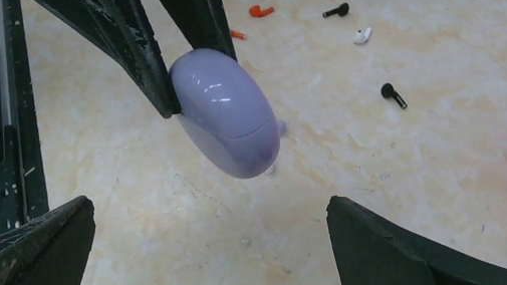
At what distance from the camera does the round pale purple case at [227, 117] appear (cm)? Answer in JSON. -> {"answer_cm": 12.0}
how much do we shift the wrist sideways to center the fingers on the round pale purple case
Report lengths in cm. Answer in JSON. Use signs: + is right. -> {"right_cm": 0.5}
